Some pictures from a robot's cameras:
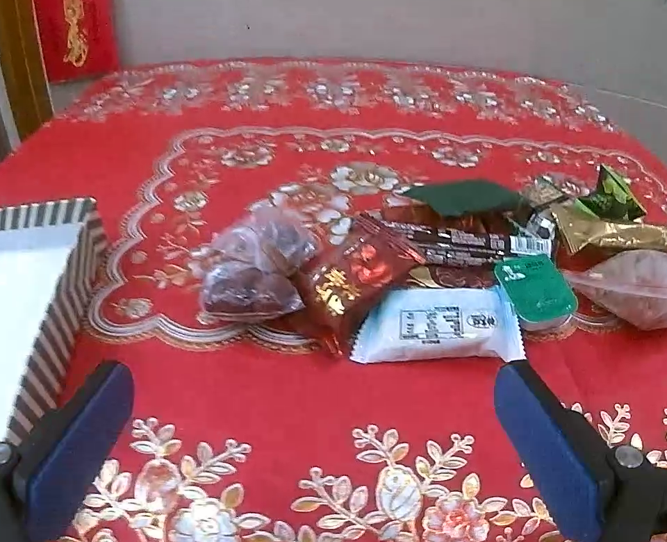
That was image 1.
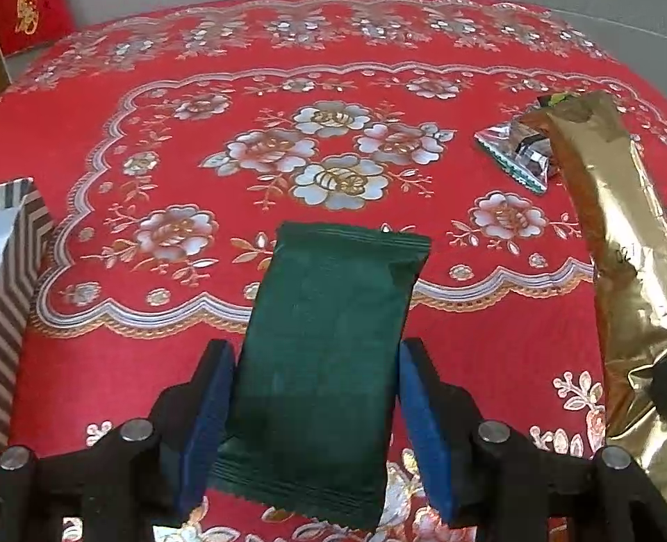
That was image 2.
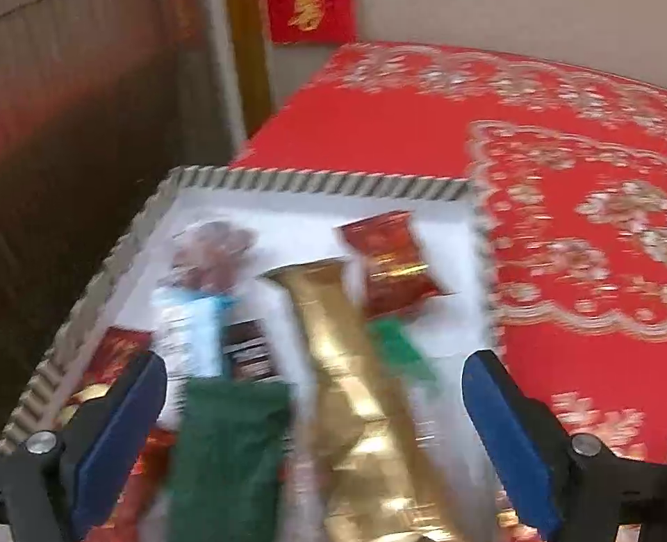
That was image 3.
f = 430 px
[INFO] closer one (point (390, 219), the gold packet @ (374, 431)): gold packet @ (374, 431)
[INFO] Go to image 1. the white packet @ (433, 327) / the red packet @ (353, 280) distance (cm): 5
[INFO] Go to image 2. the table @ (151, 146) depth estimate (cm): 29
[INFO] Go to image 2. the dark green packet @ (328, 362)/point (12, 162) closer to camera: dark green packet @ (328, 362)
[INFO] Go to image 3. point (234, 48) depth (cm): 66
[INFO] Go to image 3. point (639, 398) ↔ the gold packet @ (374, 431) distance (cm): 18
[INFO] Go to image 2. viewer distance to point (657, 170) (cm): 28
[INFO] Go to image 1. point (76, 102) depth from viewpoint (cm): 50
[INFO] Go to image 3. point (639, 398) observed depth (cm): 19
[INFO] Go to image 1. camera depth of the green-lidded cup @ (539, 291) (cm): 24
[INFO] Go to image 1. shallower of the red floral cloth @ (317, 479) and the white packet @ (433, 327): red floral cloth
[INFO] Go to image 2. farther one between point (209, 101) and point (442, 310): point (209, 101)
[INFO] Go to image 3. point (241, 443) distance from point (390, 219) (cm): 17
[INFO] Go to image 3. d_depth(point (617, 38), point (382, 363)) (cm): 38
